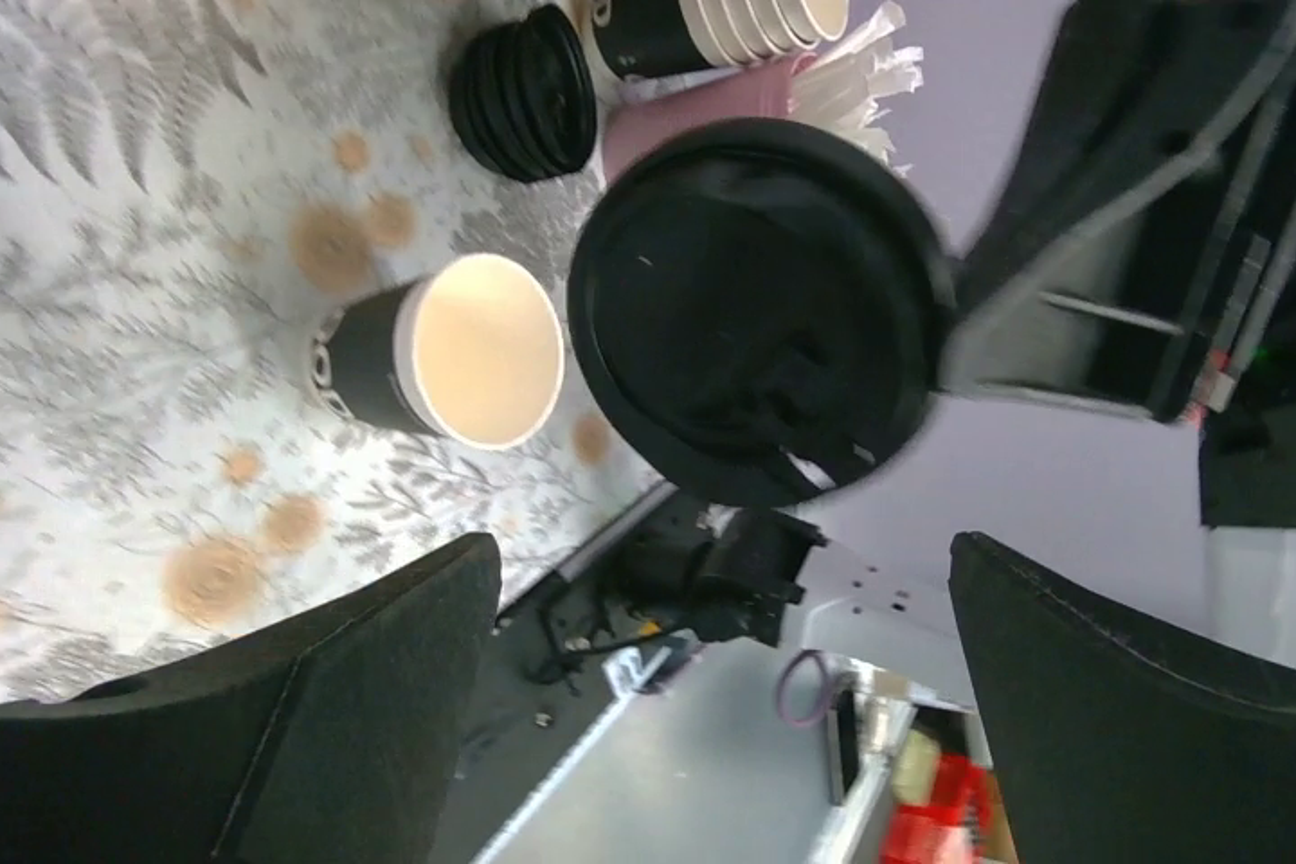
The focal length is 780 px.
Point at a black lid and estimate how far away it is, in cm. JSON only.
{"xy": [758, 269], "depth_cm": 15.5}
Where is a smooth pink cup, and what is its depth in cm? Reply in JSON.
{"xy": [753, 94], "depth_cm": 51.4}
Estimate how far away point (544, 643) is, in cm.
52.1
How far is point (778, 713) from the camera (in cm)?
79.9
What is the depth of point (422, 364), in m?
0.322
